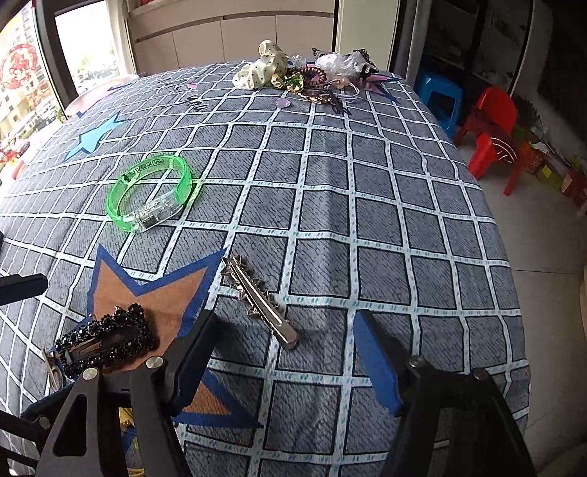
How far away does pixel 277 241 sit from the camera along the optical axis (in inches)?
5.82

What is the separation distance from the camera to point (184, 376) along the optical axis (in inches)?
2.55

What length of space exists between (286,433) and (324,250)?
0.344 feet

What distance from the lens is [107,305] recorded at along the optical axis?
117 mm

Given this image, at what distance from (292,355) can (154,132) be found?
10.50 inches

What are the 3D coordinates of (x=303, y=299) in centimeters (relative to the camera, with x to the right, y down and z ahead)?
(0.5, 3.3, 12.7)

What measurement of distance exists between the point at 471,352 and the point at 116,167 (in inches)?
13.49

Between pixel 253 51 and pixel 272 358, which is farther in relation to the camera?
pixel 253 51

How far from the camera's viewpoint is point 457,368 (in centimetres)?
10.2

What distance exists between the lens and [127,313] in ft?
0.351

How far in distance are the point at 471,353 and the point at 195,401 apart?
0.162 meters

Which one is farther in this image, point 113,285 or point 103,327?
point 113,285

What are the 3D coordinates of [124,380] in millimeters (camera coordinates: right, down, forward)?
(-57, 47, 56)

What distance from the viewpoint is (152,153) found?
0.199m

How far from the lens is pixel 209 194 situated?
17.0 centimetres

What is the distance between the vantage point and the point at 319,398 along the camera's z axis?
97mm

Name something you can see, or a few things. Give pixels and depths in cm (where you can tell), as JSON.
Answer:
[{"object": "tablecloth", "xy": [369, 220], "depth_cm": 16.1}, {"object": "green bangle", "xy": [150, 191]}, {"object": "silver spiked clip", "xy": [258, 299], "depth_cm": 12.2}]

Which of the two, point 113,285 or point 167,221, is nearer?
point 113,285
